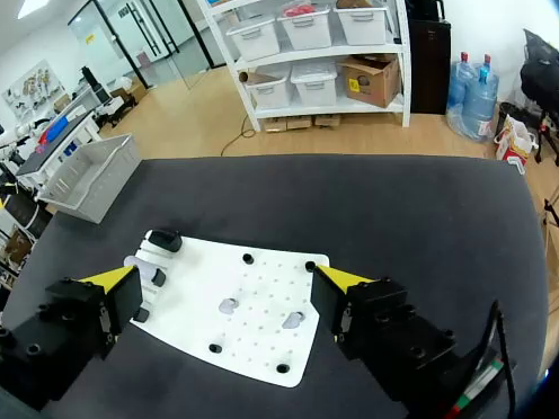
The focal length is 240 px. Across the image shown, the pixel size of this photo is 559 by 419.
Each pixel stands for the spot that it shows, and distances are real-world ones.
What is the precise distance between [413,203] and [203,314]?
31.0 cm

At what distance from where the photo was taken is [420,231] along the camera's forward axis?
271 millimetres

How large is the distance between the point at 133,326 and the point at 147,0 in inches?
145.72

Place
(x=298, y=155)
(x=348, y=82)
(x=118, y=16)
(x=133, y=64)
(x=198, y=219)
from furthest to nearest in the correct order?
(x=133, y=64) → (x=118, y=16) → (x=348, y=82) → (x=298, y=155) → (x=198, y=219)

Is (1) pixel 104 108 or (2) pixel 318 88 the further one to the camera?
(1) pixel 104 108

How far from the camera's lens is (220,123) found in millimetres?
2014

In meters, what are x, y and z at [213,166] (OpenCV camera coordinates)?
(-0.127, -0.084, 0.444)

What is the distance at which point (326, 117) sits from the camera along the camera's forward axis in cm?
161.4

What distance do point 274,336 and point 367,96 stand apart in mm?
1541

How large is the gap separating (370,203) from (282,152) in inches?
51.95

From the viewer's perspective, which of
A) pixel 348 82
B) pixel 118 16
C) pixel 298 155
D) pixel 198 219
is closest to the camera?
pixel 198 219

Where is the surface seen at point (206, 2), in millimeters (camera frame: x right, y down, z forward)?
(-374, -1250, 986)

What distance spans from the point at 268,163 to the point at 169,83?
3.937 metres

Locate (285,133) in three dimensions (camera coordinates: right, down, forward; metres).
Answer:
(0.056, -0.554, 1.693)

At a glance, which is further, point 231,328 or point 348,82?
point 348,82

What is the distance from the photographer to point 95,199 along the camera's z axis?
1.328ft

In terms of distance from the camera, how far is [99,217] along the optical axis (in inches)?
16.73

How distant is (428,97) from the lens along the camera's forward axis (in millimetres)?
1334

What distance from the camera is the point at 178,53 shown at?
9.734 feet

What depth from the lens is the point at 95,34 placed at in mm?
2467

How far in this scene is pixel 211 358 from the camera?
22.8cm

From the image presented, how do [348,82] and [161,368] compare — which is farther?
[348,82]

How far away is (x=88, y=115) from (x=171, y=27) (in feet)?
8.227
